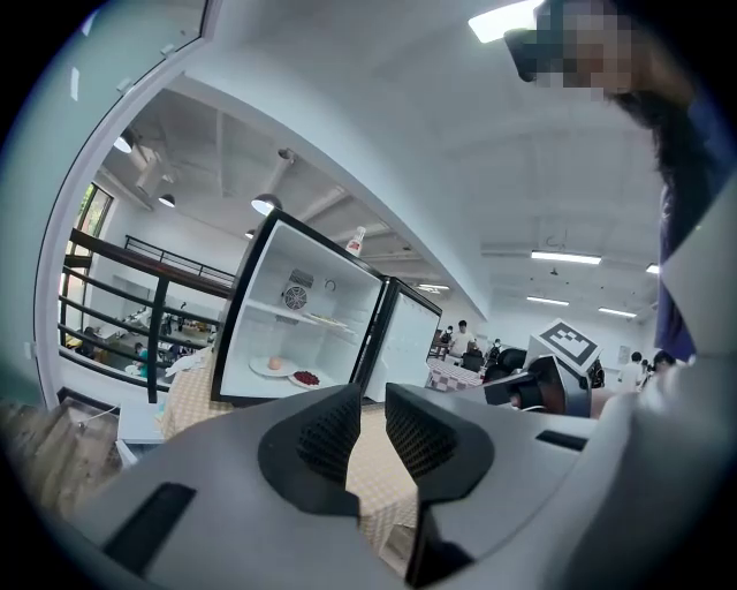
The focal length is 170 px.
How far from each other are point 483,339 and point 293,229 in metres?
6.554

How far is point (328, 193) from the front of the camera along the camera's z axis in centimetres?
337.2

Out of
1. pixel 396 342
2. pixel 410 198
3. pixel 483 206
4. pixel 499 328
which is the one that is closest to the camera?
pixel 396 342

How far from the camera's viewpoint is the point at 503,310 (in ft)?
16.840

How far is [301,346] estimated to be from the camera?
64.6 cm

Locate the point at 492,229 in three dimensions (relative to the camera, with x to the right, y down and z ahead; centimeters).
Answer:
(258.6, -140.9, 309.5)

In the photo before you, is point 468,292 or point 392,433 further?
point 468,292

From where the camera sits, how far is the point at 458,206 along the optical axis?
109.66 inches

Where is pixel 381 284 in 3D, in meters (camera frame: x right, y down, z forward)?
(0.043, -0.044, 0.603)

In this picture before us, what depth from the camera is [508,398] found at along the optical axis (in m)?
0.112

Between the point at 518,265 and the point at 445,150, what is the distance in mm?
3531

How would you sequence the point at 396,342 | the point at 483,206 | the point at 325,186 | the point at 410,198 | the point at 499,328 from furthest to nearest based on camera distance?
the point at 499,328 → the point at 325,186 → the point at 483,206 → the point at 410,198 → the point at 396,342

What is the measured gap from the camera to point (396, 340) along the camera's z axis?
2.043 feet

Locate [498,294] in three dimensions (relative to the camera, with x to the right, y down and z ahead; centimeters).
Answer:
(457.5, -7.8, 538.4)

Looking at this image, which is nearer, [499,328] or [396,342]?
[396,342]

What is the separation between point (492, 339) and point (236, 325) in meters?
6.666

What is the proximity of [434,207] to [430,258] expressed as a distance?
0.744 meters

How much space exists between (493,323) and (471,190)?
15.239 ft

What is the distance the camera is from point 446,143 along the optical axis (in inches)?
71.95

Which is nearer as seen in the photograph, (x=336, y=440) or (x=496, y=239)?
(x=336, y=440)

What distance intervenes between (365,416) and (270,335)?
439 millimetres

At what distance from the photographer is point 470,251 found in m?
3.347

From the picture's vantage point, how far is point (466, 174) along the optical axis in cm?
218.4
